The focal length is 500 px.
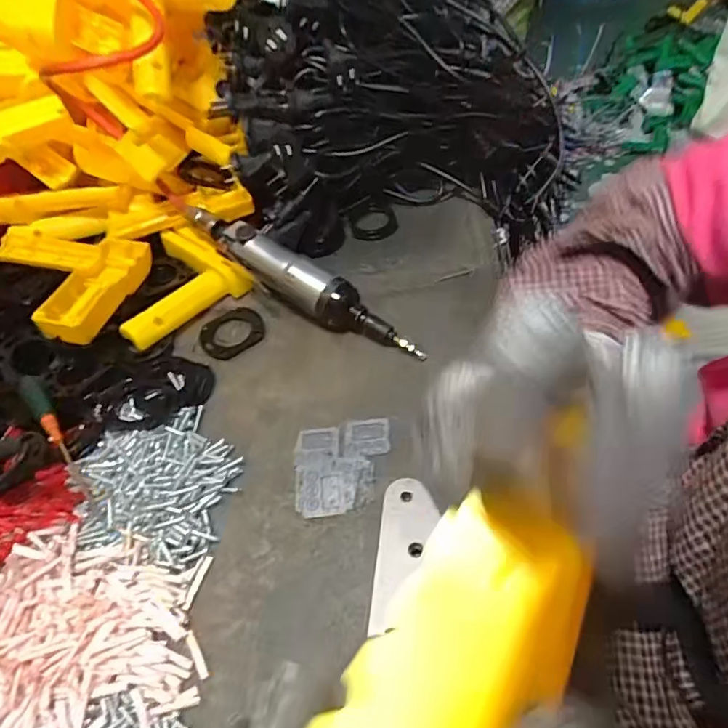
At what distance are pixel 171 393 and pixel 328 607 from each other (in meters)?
0.208

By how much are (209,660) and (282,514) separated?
0.094 m

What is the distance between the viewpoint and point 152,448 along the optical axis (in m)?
0.367

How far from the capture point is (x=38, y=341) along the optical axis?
0.439 meters

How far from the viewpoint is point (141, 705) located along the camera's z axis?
281 millimetres

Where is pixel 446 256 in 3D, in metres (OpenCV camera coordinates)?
(0.080, -0.104, 0.482)

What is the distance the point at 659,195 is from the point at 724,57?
121.2cm

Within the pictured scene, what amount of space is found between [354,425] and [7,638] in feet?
0.815

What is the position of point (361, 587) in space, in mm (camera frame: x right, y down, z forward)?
(-2, 140, 310)

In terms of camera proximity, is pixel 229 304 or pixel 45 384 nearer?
pixel 45 384

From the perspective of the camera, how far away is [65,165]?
20.46 inches

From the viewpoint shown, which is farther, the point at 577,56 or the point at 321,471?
the point at 577,56

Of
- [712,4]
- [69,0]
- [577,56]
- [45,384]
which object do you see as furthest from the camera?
[712,4]

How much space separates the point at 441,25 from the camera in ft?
1.713

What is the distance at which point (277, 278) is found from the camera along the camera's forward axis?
44.0 centimetres

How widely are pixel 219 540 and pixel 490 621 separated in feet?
0.927

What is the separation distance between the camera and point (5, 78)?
45.8cm

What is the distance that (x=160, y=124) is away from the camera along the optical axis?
1.695 ft

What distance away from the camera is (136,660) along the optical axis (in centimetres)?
29.2

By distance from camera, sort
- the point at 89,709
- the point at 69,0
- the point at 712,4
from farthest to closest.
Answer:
1. the point at 712,4
2. the point at 69,0
3. the point at 89,709

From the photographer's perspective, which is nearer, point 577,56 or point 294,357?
point 294,357

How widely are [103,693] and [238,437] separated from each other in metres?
0.173

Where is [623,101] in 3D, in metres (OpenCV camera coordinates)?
(0.852, -0.864, 1.631)
